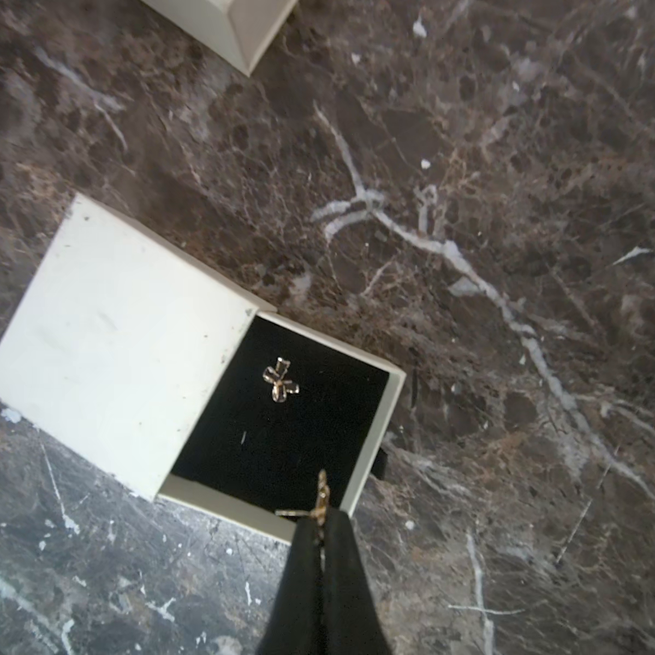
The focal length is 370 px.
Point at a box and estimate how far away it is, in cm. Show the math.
Location: (136, 353)
Edges: (24, 294), (363, 484)
Apparent span = √((363 − 24)² + (484 − 294)²) = 389 px
Actual span ≈ 14.8 cm
Distance = focal length × actual span ÷ apparent span = 370 × 14.8 ÷ 389 = 14.1 cm
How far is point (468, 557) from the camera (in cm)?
17.3
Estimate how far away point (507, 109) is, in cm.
16.8
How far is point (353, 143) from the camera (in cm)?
16.9
